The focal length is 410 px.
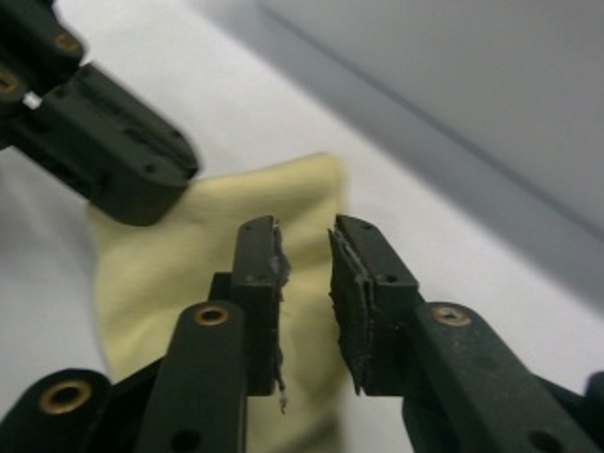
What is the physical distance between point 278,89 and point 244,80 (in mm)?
20

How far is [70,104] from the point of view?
0.10 metres

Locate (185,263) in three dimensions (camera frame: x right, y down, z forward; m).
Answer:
(-0.030, 0.009, 0.104)

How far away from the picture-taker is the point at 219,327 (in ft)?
0.20

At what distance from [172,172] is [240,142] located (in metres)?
0.09

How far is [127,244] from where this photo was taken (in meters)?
0.11

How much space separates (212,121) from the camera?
194 millimetres

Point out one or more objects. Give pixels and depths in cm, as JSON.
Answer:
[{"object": "cloth", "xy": [182, 255], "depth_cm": 10.3}]

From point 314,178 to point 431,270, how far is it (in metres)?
0.07

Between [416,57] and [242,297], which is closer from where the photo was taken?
[242,297]

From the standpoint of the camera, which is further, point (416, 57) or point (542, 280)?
point (416, 57)

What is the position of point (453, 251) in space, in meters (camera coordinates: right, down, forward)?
(0.056, 0.009, 0.157)

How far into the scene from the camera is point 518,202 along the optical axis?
16.9 cm

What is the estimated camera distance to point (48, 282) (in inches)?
5.77

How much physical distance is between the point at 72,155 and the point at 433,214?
0.13 metres

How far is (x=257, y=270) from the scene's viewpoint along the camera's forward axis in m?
0.07

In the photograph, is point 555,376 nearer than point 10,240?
Yes

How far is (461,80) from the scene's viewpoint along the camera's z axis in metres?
0.16
